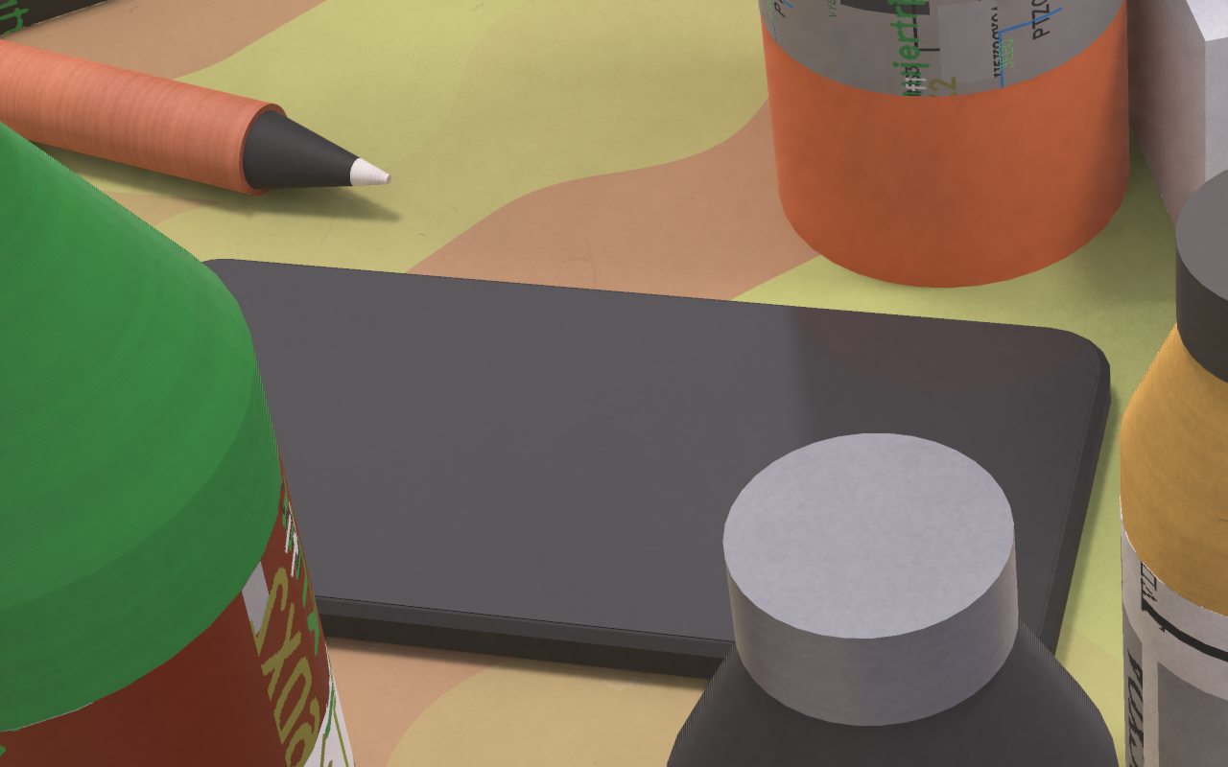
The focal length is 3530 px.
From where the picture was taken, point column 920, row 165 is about 22.3in away.
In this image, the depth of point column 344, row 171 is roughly 24.0in.
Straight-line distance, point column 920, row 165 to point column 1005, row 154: 0.5in.
